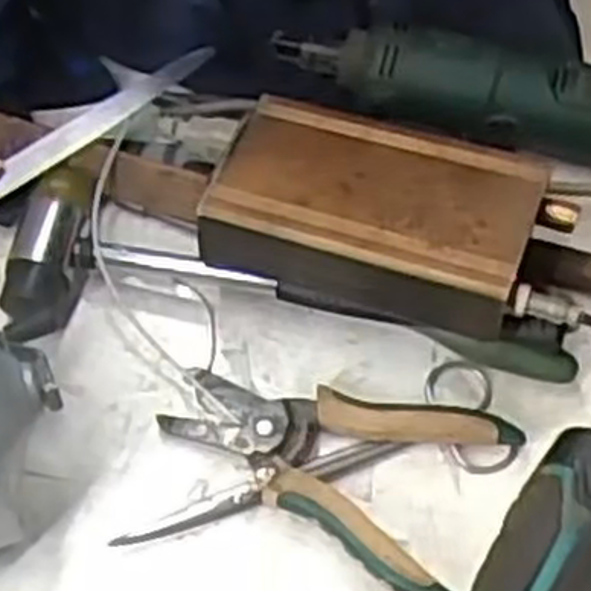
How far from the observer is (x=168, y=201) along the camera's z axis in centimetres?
59.0

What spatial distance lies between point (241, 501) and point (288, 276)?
0.350 feet

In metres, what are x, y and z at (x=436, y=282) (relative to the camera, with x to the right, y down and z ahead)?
(0.060, -0.005, 0.502)

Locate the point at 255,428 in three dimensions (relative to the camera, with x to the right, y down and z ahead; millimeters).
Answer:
(-19, 63, 534)

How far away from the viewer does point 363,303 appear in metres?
0.533

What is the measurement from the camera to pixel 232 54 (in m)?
0.621

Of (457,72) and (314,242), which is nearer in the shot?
(314,242)

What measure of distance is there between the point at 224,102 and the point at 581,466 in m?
0.261

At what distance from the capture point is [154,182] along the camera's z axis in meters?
0.588

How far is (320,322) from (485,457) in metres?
0.103

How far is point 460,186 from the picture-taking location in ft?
1.744

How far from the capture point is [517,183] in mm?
534

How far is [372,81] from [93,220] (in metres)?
0.161

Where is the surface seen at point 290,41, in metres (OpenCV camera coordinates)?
(-0.003, -0.135, 0.617)

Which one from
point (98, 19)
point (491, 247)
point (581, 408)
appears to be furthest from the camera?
point (98, 19)

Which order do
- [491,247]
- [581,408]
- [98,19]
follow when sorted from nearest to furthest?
[491,247] < [581,408] < [98,19]

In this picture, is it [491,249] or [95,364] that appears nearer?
[491,249]

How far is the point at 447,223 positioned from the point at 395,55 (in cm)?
12.7

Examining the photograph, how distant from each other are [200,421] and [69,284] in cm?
9.8

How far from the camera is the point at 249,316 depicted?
574 millimetres

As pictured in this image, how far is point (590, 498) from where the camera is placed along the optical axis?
482 mm

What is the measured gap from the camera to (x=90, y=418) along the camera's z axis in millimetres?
548
